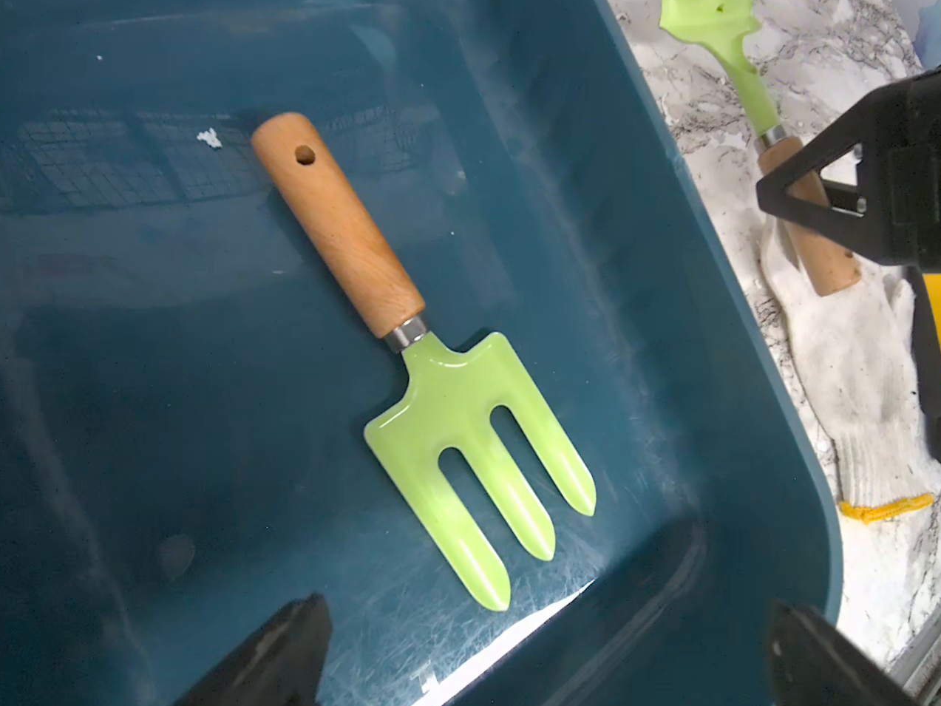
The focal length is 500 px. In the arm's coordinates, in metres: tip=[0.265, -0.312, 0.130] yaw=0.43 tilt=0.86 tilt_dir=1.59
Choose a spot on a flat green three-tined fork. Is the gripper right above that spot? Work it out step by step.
Flat green three-tined fork: pixel (457, 411)
Where the gripper would land: (420, 562)
Gap right in the picture ≈ 0.010 m
Gap up in the picture ≈ 0.055 m
Picture right, in the arm's axes = (cos(yaw), sin(yaw)) = (cos(0.43), sin(0.43)) = (0.909, 0.417)
Picture up, in the arm's axes = (-sin(yaw), cos(yaw)) = (-0.417, 0.909)
Move = gap right * picture right + gap up * picture up = 0.010 * (0.909, 0.417) + 0.055 * (-0.417, 0.909) = (-0.014, 0.054) m
Goal = tip + move = (0.265, -0.312) + (-0.014, 0.054) = (0.251, -0.258) m
Distance to move = sqrt((-0.014)^2 + 0.054^2) = 0.056 m
Lined up (within 0.02 m)? 0.056 >= 0.02, so no
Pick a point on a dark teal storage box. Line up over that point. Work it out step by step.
Dark teal storage box: pixel (134, 349)
Where the gripper would land: (420, 562)
Gap right in the picture ≈ -0.102 m
Gap up in the picture ≈ 0.068 m
Picture right, in the arm's axes = (cos(yaw), sin(yaw)) = (cos(0.43), sin(0.43)) = (0.909, 0.417)
Picture up, in the arm's axes = (-sin(yaw), cos(yaw)) = (-0.417, 0.909)
Move = gap right * picture right + gap up * picture up = -0.102 * (0.909, 0.417) + 0.068 * (-0.417, 0.909) = (-0.121, 0.019) m
Goal = tip + move = (0.265, -0.312) + (-0.121, 0.019) = (0.144, -0.293) m
Distance to move = sqrt((-0.121)^2 + 0.019^2) = 0.122 m
Lined up to begin with (within 0.02 m)? 0.122 >= 0.02, so no
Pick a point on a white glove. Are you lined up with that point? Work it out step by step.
White glove: pixel (849, 365)
Where the gripper would land: (420, 562)
Gap right in the picture ≈ 0.276 m
Gap up in the picture ≈ 0.103 m
Picture right, in the arm's axes = (cos(yaw), sin(yaw)) = (cos(0.43), sin(0.43)) = (0.909, 0.417)
Picture up, in the arm's axes = (-sin(yaw), cos(yaw)) = (-0.417, 0.909)
Move = gap right * picture right + gap up * picture up = 0.276 * (0.909, 0.417) + 0.103 * (-0.417, 0.909) = (0.208, 0.209) m
Goal = tip + move = (0.265, -0.312) + (0.208, 0.209) = (0.473, -0.103) m
Distance to move = sqrt(0.208^2 + 0.209^2) = 0.295 m
Lined up (within 0.02 m)? 0.295 >= 0.02, so no
